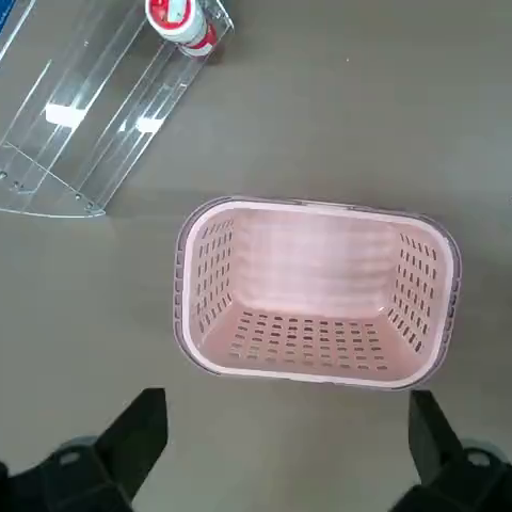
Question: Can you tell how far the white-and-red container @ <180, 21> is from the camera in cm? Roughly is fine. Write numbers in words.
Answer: forty-three centimetres

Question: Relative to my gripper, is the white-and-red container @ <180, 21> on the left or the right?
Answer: left

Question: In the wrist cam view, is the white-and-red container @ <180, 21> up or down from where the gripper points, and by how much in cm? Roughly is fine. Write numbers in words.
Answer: up by twenty-six centimetres

